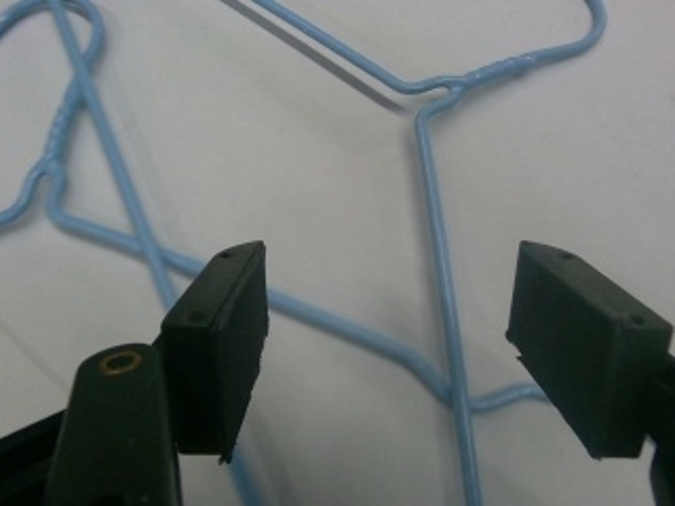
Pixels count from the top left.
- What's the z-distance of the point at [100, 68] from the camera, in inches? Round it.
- 7 in
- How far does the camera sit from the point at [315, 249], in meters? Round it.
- 0.15 m
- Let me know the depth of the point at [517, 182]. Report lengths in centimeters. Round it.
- 16 cm
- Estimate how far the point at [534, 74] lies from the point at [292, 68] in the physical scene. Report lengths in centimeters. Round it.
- 9 cm
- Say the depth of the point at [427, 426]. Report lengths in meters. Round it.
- 0.13 m
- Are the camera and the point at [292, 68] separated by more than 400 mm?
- no
